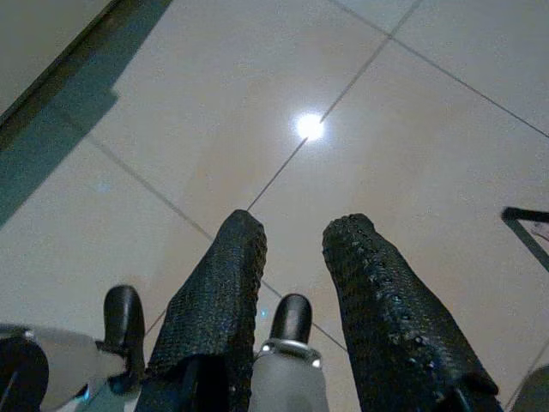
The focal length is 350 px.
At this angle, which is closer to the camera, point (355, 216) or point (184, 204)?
point (355, 216)

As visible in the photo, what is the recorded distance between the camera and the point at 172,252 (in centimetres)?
67.7

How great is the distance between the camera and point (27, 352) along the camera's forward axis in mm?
331

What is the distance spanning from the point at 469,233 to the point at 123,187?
697mm

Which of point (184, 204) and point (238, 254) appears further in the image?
point (184, 204)

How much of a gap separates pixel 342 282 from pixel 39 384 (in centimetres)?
38.6

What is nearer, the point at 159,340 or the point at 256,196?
the point at 159,340

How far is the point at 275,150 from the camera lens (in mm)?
716

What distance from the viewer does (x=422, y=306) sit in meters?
0.062

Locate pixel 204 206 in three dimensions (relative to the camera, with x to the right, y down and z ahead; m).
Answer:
(-0.140, 0.009, 0.696)

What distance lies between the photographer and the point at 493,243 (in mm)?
669

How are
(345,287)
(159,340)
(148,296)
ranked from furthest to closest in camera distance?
(148,296) → (345,287) → (159,340)

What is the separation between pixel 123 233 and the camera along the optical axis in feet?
2.263

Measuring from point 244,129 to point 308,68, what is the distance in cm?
19.3

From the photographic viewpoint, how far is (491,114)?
71.9 cm

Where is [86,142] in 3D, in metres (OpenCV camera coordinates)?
(-0.403, -0.128, 0.741)

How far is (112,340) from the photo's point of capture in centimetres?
61.2

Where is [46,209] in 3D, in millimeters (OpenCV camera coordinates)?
(-470, 14, 713)

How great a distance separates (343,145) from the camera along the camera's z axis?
0.715 m

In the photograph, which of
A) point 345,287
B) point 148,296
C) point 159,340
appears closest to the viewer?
point 159,340

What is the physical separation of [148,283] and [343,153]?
0.463 metres

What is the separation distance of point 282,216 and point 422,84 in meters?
0.409

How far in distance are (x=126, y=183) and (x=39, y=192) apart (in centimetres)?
18.9
